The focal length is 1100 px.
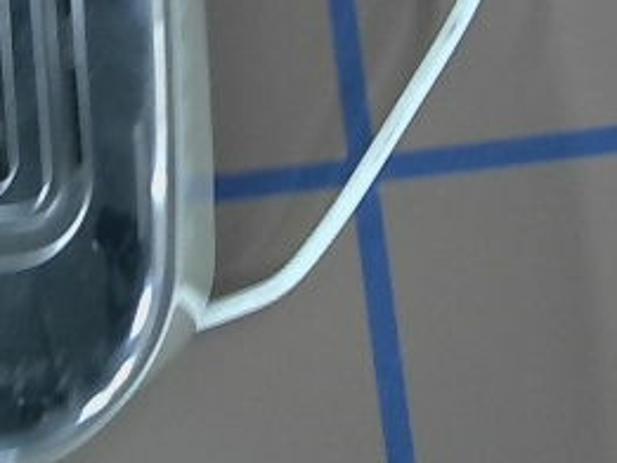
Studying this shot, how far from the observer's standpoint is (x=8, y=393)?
214 mm

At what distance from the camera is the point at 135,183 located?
216mm

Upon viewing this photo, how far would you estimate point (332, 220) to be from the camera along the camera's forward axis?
38.3cm

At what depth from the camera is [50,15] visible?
218mm

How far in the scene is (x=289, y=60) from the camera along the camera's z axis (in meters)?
0.398

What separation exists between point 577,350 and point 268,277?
112 millimetres

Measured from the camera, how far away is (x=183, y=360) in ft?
1.294

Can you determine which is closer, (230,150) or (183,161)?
(183,161)

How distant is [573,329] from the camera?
399 millimetres

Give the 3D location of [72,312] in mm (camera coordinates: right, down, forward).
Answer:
(-46, 16, 214)

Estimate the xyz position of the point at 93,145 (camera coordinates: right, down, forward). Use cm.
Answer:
(-4.3, -1.7, 21.6)

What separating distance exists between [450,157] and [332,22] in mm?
65

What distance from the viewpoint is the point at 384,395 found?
15.59 inches

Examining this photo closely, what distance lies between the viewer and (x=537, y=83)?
40.1cm

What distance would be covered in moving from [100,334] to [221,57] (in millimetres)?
201

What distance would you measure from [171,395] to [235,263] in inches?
2.05

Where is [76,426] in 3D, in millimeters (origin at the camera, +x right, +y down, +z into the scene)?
(-46, 38, 216)

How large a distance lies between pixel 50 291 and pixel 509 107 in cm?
23.0

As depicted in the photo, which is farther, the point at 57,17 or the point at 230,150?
the point at 230,150

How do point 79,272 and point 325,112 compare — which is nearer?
point 79,272

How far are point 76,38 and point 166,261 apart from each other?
4.8cm
